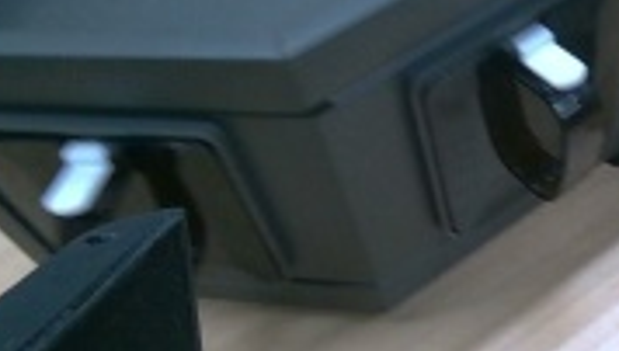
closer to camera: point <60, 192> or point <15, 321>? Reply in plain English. Comparing point <60, 192> and point <15, 321>, the smaller distance from the camera belongs to point <15, 321>.
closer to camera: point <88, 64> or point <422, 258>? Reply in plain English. Comparing point <88, 64> and point <422, 258>, the smaller distance from the camera belongs to point <88, 64>.
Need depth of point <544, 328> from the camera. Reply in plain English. The range from the camera to point <544, 328> is 10.2 inches.
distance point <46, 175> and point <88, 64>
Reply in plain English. The distance separating point <46, 175> and point <88, 64> is roughly 2.2 inches.
